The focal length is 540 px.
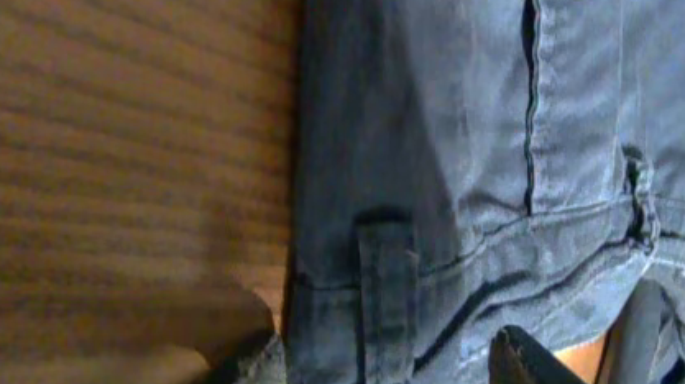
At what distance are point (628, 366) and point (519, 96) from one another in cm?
21.5

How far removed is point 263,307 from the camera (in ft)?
0.323

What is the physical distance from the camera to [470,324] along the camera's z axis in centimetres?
13.2

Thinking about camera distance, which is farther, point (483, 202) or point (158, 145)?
point (483, 202)

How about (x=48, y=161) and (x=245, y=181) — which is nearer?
(x=48, y=161)

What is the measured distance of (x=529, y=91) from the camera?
5.17 inches

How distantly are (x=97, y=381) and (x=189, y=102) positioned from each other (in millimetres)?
42

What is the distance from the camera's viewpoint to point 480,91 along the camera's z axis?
122 millimetres

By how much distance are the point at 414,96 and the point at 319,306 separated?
0.045 meters

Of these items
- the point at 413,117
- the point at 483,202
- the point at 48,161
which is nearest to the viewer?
the point at 48,161

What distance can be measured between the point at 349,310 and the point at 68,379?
0.161 ft

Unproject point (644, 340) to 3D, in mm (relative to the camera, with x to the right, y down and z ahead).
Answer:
(159, 78, 271)

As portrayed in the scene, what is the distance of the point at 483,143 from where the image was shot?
127 millimetres

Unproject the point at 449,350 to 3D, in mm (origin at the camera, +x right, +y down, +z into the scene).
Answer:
(26, 38, 127)

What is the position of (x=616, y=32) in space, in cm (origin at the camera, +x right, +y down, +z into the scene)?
(7.9, -4.6, 14.5)

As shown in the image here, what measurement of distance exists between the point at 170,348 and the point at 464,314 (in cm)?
7.1

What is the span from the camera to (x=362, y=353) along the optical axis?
0.110 metres

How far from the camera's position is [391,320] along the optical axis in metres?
0.113

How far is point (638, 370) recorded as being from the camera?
27.5 cm

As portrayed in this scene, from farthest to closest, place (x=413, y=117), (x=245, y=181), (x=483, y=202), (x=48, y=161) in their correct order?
(x=483, y=202), (x=413, y=117), (x=245, y=181), (x=48, y=161)

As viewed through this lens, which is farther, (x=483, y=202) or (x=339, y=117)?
(x=483, y=202)

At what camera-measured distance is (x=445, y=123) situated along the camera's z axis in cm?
11.6

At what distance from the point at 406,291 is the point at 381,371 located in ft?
0.057
